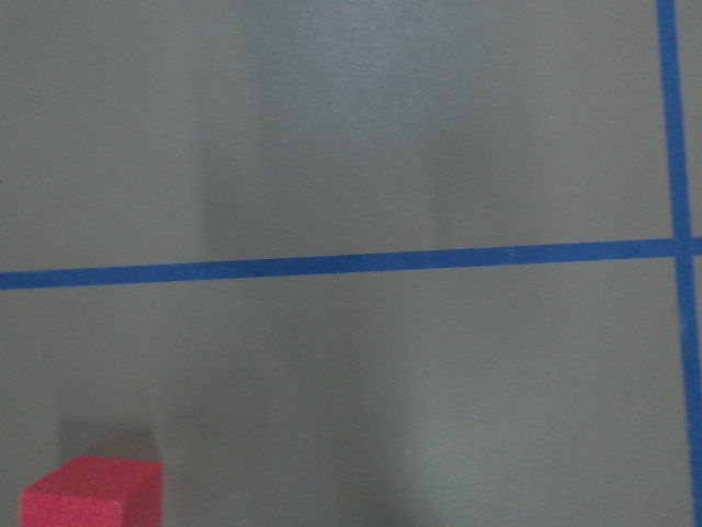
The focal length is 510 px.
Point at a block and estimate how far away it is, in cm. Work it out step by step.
Pixel: (49, 505)
Endpoints: (24, 491), (161, 491)
Size in the image = 161 − 24 = 137 px
Real size ≈ 6.8 cm
Depth = focal length × real size ÷ size in the image = 510 × 6.8 ÷ 137 = 25.3 cm
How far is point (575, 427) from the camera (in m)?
0.278
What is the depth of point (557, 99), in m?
0.277
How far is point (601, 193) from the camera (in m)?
0.276
